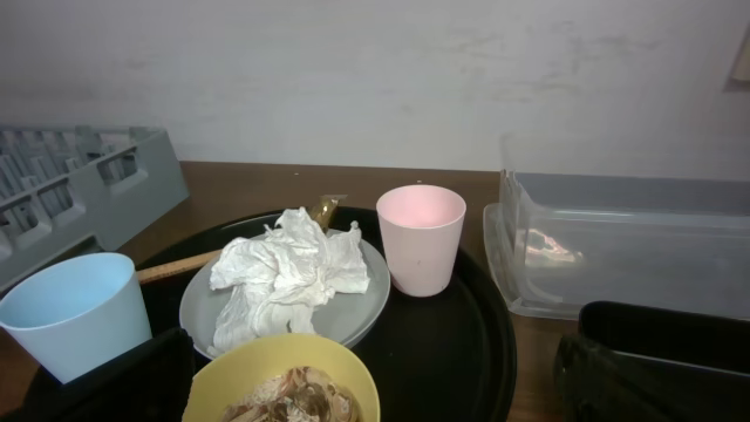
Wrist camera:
Along the direction of approach, how far does the pink cup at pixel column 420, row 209 lie ahead of the tips? Reply in plain English. -> The fingertips would draw level with the pink cup after a forward move of 10.4in.
Give the distance from the end effector fingertips to the black tray at pixel column 436, row 349. Reply in plain English. -> The distance separating the black tray at pixel column 436, row 349 from the fingertips is 8.9in.
How far away along the pointing direction is the plate at pixel column 345, row 318 from the gripper fingertips? Reply in plain English. -> Measured along the approach axis, the fingertips are short of the plate at pixel column 345, row 318 by 7.5in.
which way to nudge the arm for the yellow bowl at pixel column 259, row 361, left or right
Reply in plain English. -> Compared with the jaws, the yellow bowl is off to the left.
